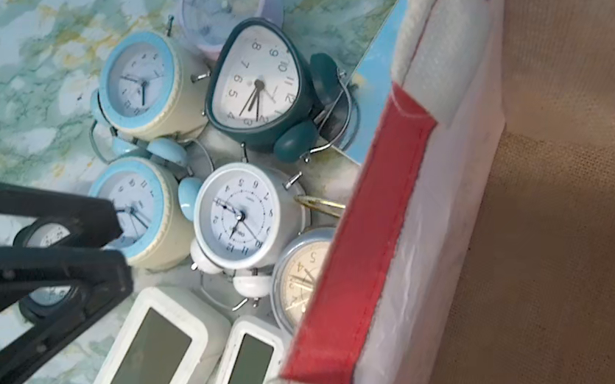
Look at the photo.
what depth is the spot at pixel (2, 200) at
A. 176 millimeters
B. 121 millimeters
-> A. 176 millimeters
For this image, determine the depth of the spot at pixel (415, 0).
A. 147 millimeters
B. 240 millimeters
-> A. 147 millimeters
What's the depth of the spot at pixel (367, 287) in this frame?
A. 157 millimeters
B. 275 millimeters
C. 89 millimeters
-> A. 157 millimeters
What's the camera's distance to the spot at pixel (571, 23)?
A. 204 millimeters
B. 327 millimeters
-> A. 204 millimeters
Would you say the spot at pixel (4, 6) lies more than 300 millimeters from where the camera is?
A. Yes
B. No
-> A. Yes
